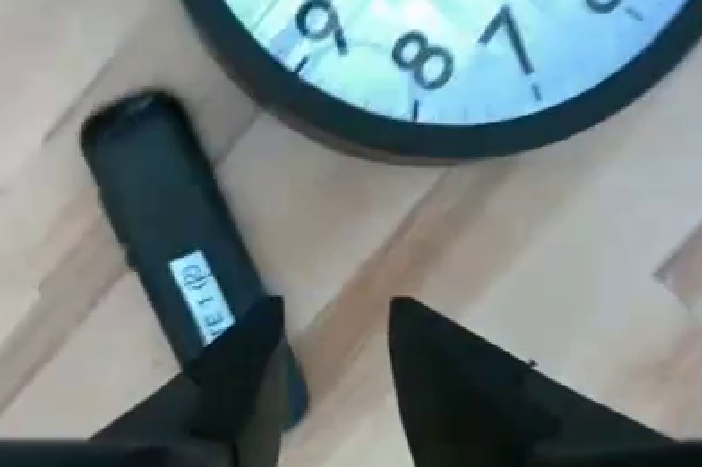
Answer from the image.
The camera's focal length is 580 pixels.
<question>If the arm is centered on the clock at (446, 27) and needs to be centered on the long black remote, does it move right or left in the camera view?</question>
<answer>Left.</answer>
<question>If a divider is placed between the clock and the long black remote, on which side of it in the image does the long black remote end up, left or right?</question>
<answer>Left.</answer>
